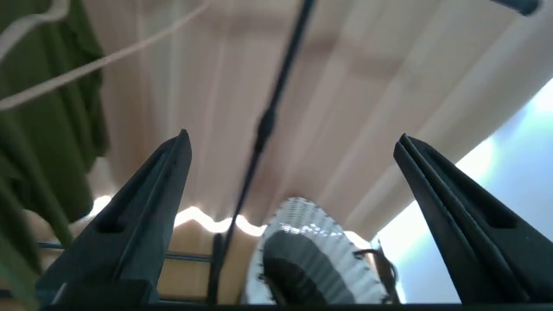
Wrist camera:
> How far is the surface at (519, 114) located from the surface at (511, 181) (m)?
around 0.191 m
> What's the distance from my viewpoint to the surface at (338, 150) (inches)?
around 38.1 in
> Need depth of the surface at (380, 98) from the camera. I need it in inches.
around 32.7 in
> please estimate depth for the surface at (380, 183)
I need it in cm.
around 110.2 cm
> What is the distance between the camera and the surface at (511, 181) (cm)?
around 79.6 cm
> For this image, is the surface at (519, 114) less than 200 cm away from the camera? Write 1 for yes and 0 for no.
1
